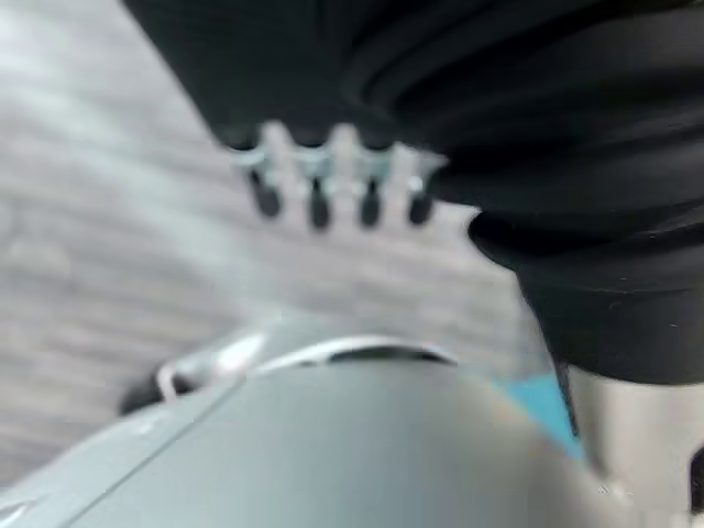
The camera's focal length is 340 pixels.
The z-distance from the camera to point <278, 410> is 12 centimetres.
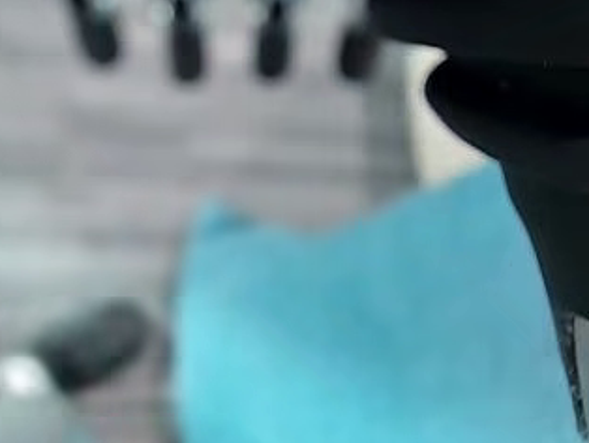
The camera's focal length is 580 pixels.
The z-distance from the camera to point <167, 316> is 58 centimetres.
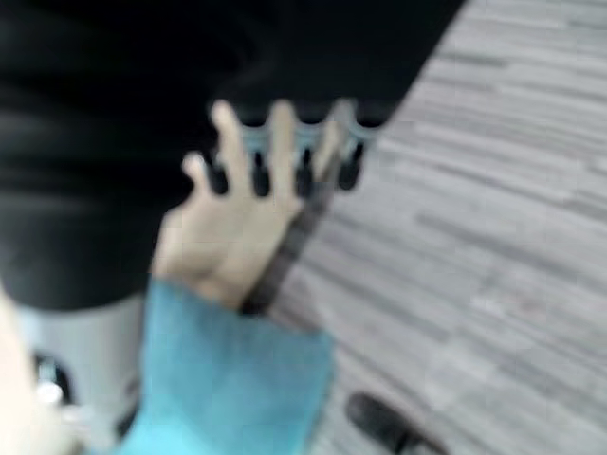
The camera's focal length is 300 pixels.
The z-distance from the camera to point <357, 122> is 10 centimetres.
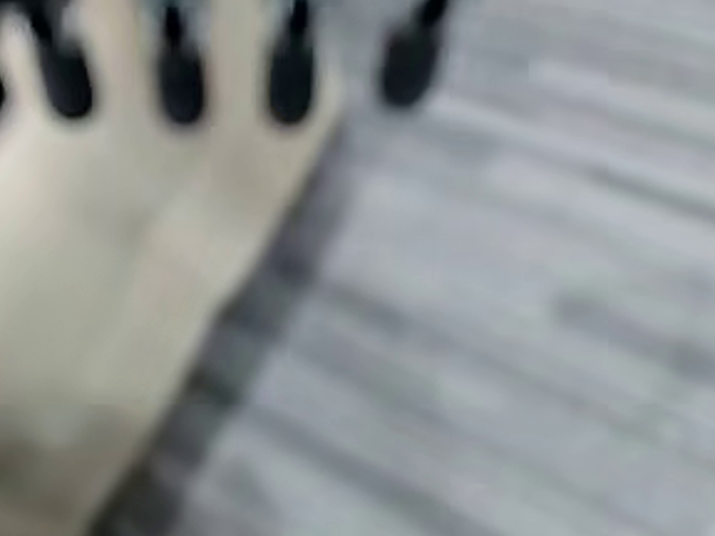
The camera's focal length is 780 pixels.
The z-distance from the camera to point <448, 110> is 75 centimetres.
